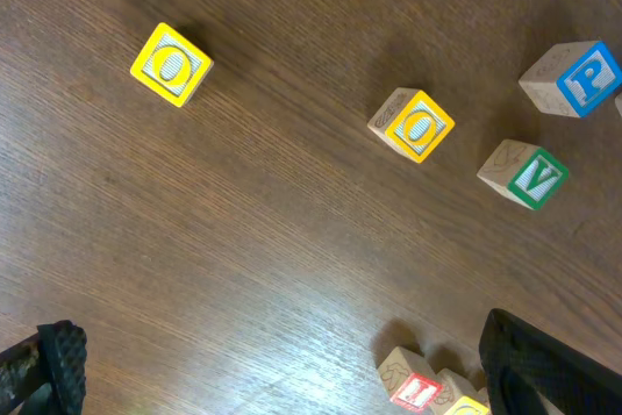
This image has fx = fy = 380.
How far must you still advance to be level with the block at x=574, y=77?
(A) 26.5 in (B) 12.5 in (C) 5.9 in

C

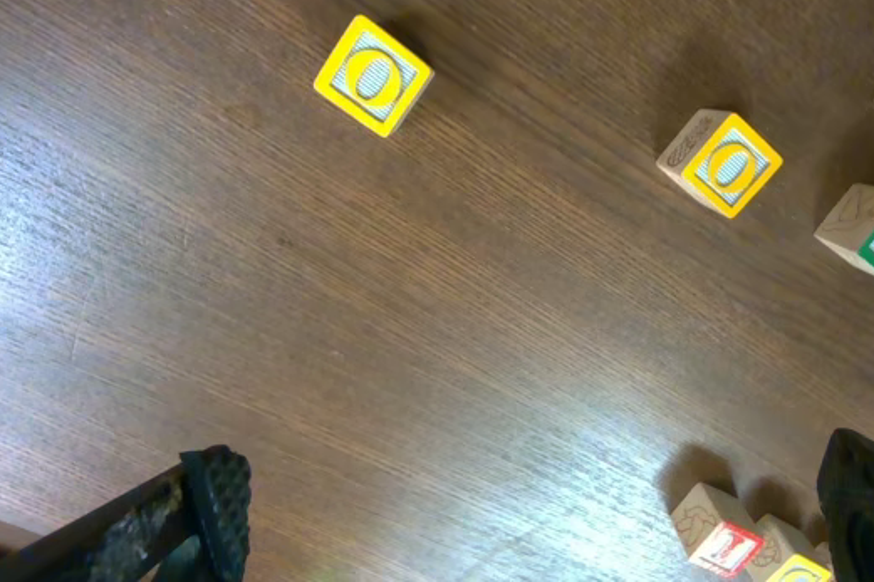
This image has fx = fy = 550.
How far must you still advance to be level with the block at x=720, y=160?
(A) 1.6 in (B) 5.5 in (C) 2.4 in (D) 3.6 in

B

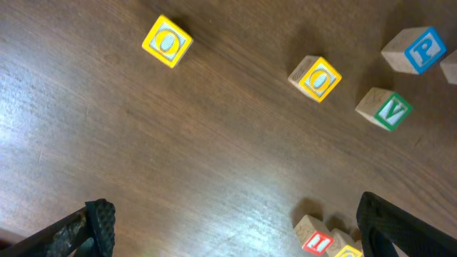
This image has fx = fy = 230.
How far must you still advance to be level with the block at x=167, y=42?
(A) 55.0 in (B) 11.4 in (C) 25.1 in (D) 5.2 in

D

